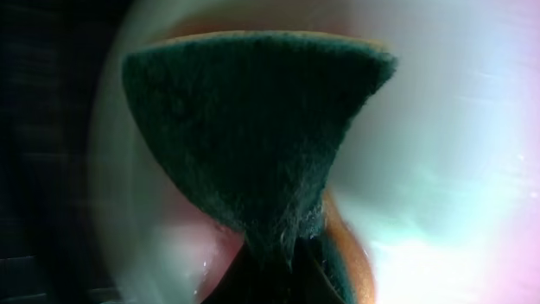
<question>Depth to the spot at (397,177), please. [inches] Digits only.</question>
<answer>4.1</answer>
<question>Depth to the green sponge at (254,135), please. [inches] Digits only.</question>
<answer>3.5</answer>
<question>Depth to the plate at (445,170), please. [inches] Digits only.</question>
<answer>3.9</answer>
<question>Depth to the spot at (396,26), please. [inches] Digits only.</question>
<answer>3.5</answer>
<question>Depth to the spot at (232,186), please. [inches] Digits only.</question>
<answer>3.6</answer>
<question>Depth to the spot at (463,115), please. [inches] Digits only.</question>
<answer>3.7</answer>
